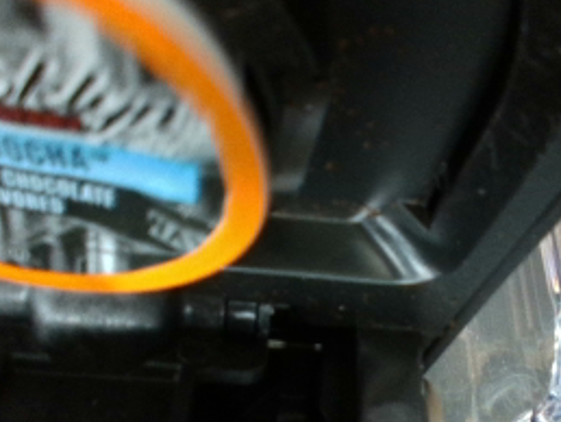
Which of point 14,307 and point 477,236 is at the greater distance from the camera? point 14,307
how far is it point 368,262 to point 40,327 5.2 centimeters
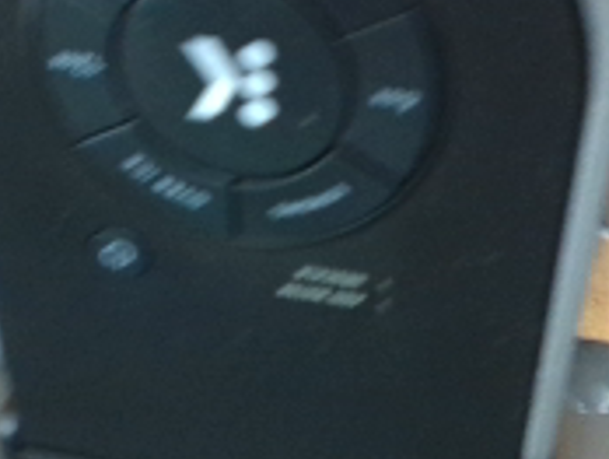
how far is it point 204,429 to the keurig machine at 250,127 8.0 centimeters
